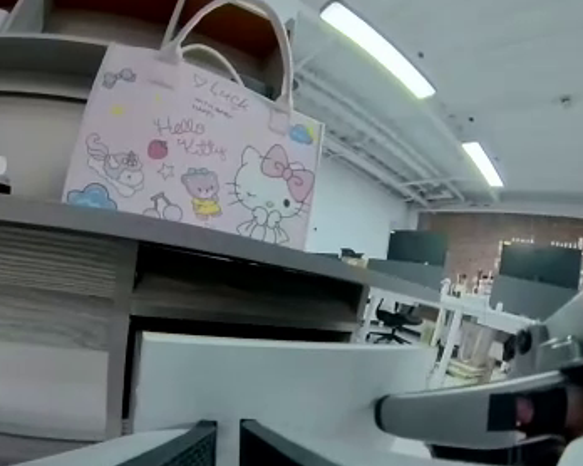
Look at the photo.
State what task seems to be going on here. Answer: A robot seems to be opening or closing a drawer beneath the tabletop.
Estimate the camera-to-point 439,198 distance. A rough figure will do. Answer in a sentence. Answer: The estimated depth of point 439,198 from the camera is 5.05 m.
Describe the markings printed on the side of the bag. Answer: The bag is printed with Hello Kitty lettering and cartoon drawings, including a white cat with a pink bow, a bear, stars and clouds.
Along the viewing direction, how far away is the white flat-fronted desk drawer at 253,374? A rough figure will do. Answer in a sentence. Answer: The white flat-fronted desk drawer at 253,374 appears at a camera distance of 0.10 m.
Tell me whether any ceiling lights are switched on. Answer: Yes, long ceiling lights are glowing overhead.
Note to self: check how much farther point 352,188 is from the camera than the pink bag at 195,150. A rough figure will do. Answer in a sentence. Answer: The front-to-back separation from the pink bag at 195,150 back to point 352,188 is 4.15 m.
